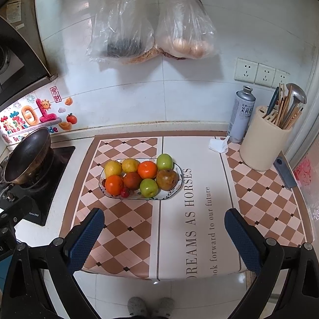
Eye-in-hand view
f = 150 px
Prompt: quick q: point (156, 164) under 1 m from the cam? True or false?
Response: true

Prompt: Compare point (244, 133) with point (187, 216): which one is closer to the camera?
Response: point (187, 216)

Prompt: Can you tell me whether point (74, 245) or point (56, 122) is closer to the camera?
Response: point (74, 245)

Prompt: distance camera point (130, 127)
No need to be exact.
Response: 0.66 m

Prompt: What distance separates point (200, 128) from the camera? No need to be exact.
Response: 0.65 m

